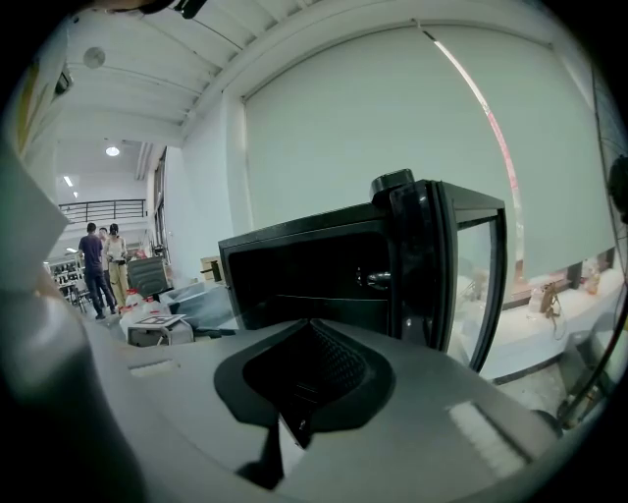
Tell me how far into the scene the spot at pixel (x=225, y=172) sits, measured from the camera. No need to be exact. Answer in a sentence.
The camera is 934 millimeters from the spot at pixel (x=225, y=172).
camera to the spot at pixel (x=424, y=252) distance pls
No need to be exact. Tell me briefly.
94 millimeters from the camera.
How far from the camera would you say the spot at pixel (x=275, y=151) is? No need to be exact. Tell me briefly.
Approximately 908 millimeters.
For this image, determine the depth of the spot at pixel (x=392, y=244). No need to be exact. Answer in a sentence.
The spot at pixel (x=392, y=244) sits about 146 millimeters away.
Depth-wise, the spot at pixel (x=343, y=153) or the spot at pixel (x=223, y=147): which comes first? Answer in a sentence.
The spot at pixel (x=343, y=153) is closer to the camera.
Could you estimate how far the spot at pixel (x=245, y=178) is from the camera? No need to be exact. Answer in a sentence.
I'd say 1038 millimeters.
